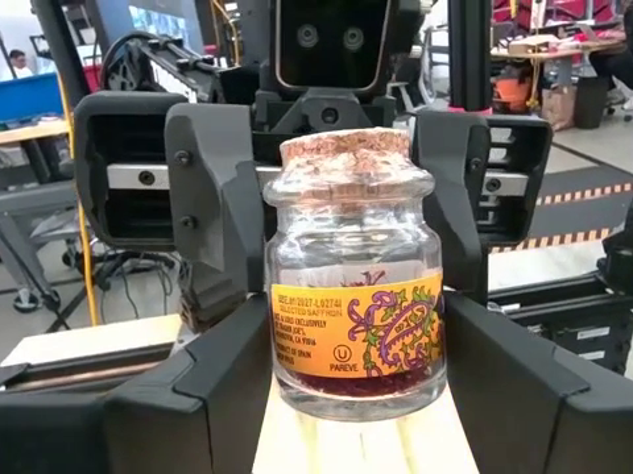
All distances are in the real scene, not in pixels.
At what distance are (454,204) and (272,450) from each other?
457 mm

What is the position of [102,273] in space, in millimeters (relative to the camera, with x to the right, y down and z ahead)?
(-1362, 231, 2710)

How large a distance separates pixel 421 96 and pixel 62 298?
9.716 ft

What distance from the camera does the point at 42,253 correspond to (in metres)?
3.14

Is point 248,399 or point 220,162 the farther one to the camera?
point 220,162

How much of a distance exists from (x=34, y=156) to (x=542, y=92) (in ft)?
14.69

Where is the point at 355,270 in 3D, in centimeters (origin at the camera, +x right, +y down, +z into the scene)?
(0.7, 0.6, 8.1)

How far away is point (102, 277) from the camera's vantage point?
268.8cm

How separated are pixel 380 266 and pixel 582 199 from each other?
312.8 cm

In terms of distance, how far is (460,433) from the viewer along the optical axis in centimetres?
47.0

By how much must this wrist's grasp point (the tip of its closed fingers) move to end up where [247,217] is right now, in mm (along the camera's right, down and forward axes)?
(-29, -25, 5)

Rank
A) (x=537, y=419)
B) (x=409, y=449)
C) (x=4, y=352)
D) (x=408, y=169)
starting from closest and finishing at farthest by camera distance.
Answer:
(x=537, y=419), (x=408, y=169), (x=409, y=449), (x=4, y=352)

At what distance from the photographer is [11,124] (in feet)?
6.96

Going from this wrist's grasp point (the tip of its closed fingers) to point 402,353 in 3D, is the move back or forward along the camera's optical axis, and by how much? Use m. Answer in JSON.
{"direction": "back", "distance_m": 0.026}

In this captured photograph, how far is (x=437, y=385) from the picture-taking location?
9.0 cm

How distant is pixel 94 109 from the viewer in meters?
0.15

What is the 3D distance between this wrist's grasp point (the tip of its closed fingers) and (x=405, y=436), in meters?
0.43

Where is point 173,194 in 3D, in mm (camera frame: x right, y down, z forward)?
(-52, -15, 154)

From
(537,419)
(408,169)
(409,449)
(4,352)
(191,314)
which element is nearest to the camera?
(537,419)

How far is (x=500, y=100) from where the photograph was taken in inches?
190.84

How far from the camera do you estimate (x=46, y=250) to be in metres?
3.18

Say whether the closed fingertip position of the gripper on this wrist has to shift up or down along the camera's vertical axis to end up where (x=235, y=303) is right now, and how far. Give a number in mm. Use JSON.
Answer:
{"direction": "down", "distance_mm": 68}

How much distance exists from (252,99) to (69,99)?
0.81 metres

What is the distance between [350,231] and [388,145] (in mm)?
19

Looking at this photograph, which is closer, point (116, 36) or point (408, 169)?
point (408, 169)

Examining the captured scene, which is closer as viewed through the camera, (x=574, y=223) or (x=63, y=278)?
(x=574, y=223)

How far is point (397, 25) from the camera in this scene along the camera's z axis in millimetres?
173
